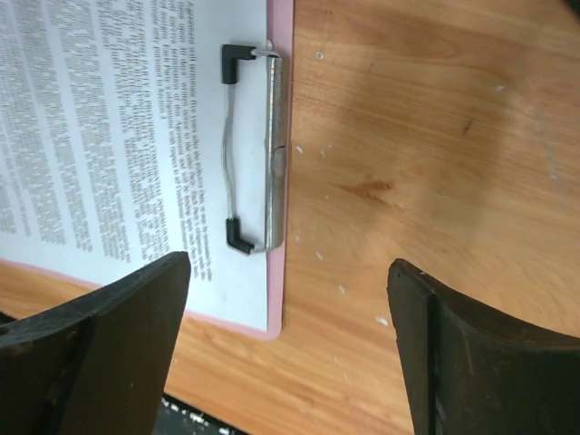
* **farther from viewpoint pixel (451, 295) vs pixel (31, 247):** Pixel (31, 247)
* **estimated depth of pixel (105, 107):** 0.204 m
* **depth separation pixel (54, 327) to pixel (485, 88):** 0.060 m
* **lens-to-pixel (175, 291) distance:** 0.136 m
